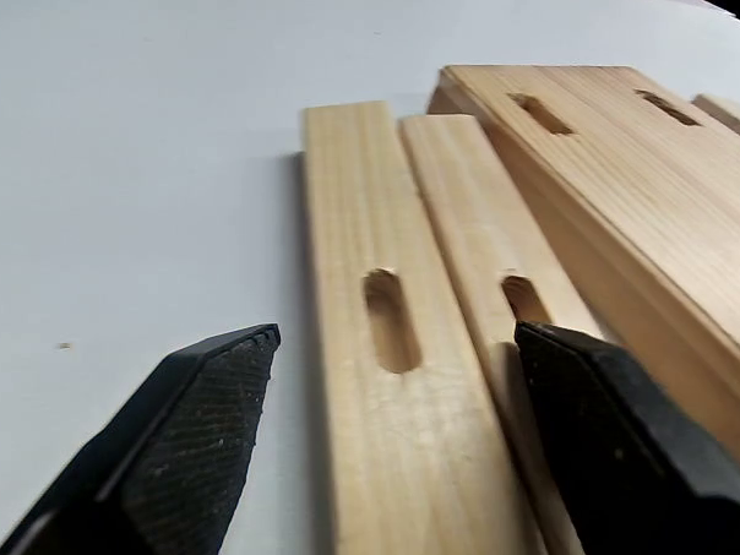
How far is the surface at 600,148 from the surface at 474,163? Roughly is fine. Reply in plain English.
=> The estimated distance from the surface at 474,163 to the surface at 600,148 is 6 cm.
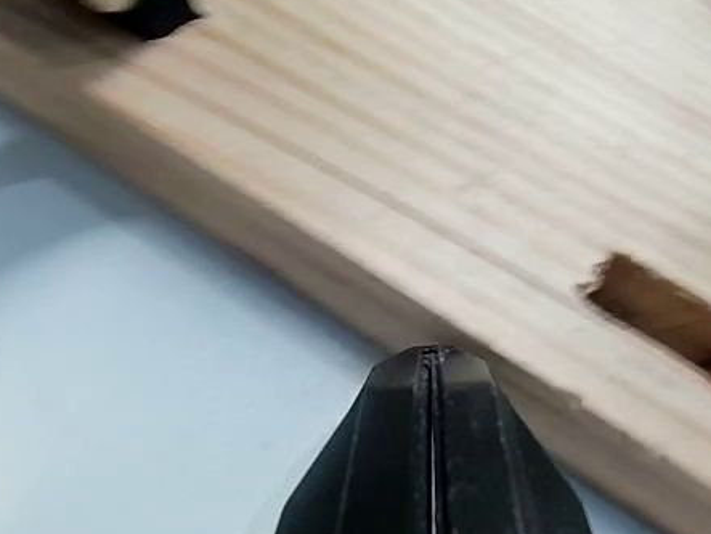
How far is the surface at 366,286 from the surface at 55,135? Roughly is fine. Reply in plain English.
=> The estimated distance from the surface at 55,135 to the surface at 366,286 is 9 cm.
